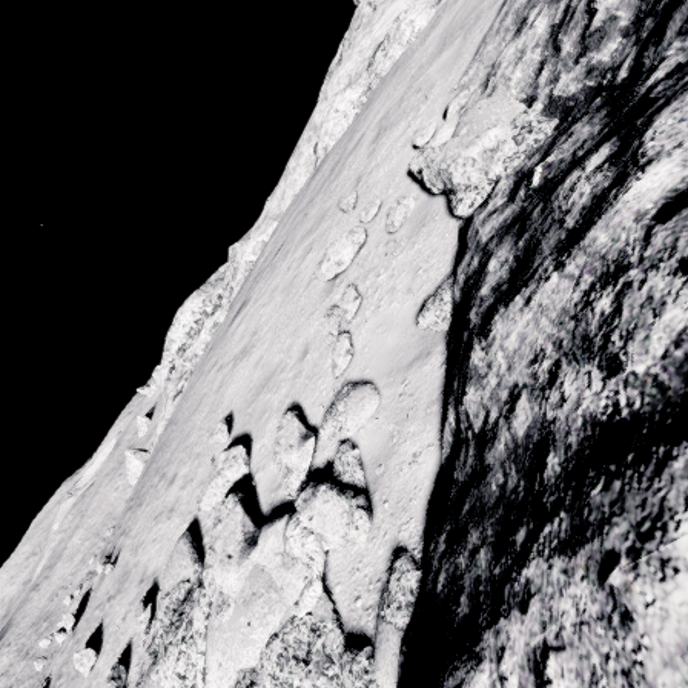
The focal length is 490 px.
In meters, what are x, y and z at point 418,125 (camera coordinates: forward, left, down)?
(9.43, -1.45, -4.34)

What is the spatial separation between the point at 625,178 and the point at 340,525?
429cm

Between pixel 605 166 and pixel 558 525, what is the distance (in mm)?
2614

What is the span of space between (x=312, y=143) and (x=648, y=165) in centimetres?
1489

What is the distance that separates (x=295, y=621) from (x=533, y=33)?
8.10 metres

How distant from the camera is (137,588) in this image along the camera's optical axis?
10.1 meters

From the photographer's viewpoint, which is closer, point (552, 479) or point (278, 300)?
point (552, 479)

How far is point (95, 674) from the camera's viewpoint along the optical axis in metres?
9.78

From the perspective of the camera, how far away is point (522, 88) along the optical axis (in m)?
6.56

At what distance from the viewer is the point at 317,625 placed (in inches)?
212

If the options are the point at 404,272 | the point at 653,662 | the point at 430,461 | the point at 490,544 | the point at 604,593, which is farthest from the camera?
the point at 404,272

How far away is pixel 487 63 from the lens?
26.1ft

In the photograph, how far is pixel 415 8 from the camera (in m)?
12.6

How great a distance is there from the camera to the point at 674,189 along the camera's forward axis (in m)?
2.91

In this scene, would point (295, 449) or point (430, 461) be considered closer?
point (430, 461)

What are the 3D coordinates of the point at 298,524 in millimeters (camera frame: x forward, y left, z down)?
(6030, 559, 2099)

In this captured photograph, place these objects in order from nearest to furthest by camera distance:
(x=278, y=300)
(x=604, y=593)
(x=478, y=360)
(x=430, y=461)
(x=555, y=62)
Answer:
1. (x=604, y=593)
2. (x=478, y=360)
3. (x=430, y=461)
4. (x=555, y=62)
5. (x=278, y=300)

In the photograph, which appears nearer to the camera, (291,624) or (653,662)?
(653,662)

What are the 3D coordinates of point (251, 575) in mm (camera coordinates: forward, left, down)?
(6305, 1170, 2810)

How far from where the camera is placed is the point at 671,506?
2192mm

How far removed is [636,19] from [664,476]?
187 inches

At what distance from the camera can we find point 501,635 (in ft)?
10.0

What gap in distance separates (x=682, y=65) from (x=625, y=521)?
11.3 ft
